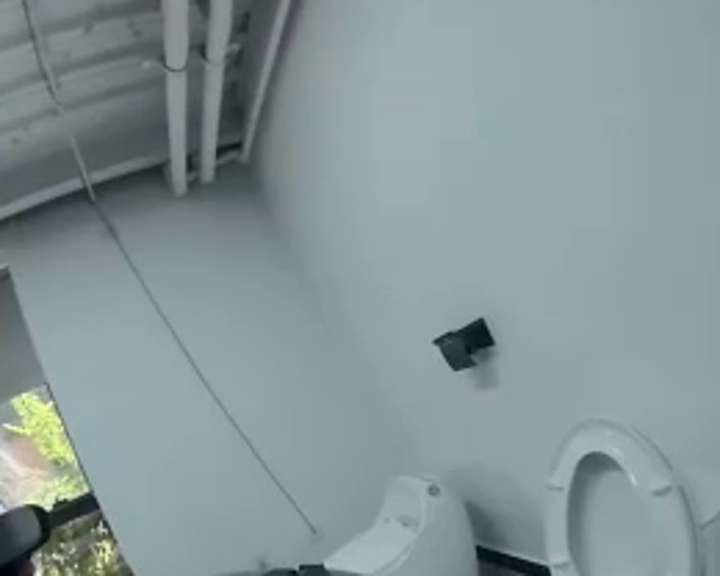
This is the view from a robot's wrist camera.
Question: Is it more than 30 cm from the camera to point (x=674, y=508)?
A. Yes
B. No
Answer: A.

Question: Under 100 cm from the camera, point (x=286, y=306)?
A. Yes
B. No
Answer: B.

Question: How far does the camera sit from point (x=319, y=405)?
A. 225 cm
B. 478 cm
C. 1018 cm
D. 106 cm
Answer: A.

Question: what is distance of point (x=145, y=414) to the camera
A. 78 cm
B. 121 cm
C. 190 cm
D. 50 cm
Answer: C.

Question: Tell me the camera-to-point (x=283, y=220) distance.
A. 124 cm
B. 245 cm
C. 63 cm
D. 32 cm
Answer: B.

